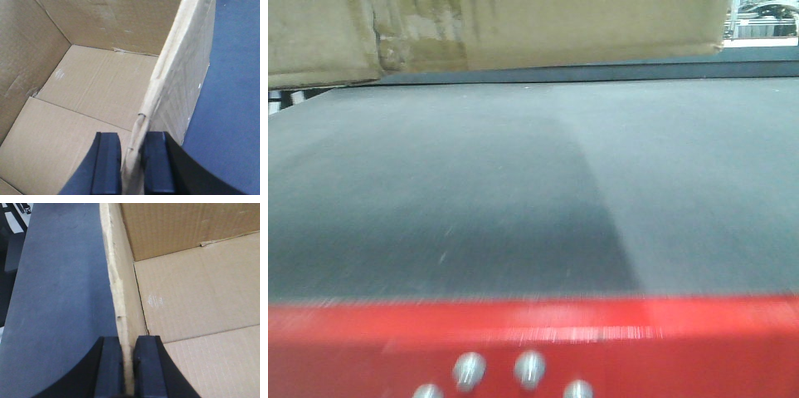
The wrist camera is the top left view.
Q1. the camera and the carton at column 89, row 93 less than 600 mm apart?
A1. yes

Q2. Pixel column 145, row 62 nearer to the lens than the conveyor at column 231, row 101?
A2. yes

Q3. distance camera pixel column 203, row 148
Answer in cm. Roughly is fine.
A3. 43 cm

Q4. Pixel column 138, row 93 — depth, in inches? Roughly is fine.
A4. 13 in

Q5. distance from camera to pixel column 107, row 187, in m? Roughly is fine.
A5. 0.07 m

